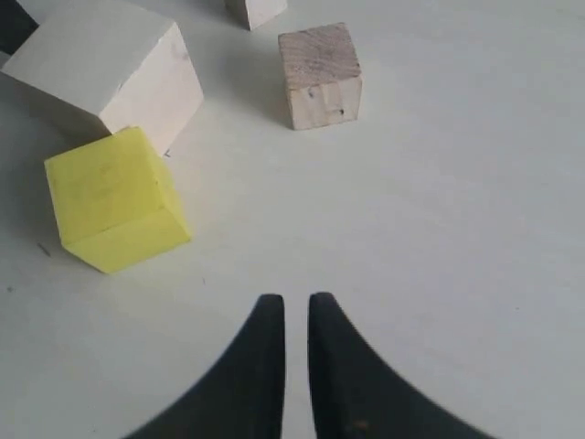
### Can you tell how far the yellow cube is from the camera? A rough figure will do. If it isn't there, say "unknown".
26 cm

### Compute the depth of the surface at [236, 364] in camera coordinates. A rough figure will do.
8 cm

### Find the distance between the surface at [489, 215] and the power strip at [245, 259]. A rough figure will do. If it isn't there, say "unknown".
unknown

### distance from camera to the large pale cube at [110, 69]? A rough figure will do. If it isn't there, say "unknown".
27 cm

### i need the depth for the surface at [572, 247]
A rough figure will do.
29 cm

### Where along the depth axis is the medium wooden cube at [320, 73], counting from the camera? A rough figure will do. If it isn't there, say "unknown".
30 cm

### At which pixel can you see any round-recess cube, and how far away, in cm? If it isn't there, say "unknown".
unknown

